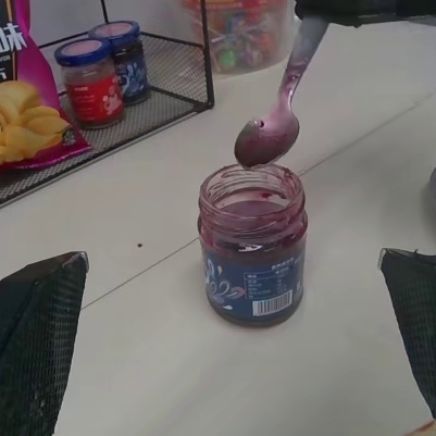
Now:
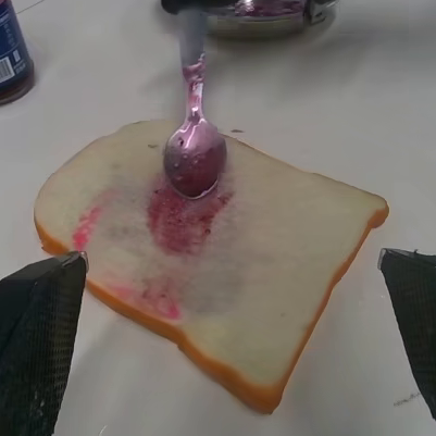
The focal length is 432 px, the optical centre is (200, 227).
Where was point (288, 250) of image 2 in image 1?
out of view
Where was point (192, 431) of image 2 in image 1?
out of view
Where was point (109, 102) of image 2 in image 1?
[388, 349]
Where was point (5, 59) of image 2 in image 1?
[290, 291]
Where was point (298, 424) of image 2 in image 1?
out of view
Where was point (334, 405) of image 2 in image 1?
out of view
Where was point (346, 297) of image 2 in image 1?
out of view
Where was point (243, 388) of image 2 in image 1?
out of view
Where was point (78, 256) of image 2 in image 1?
on the gripper
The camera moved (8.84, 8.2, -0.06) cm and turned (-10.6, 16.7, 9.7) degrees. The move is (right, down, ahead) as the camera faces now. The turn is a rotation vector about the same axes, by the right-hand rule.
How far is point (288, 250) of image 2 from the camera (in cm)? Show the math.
Match in image 1: out of view, so can't triangulate
Estimated depth ≈ 16.8 cm
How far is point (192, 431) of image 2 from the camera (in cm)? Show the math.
Match in image 1: out of view, so can't triangulate
Estimated depth ≈ 13.7 cm
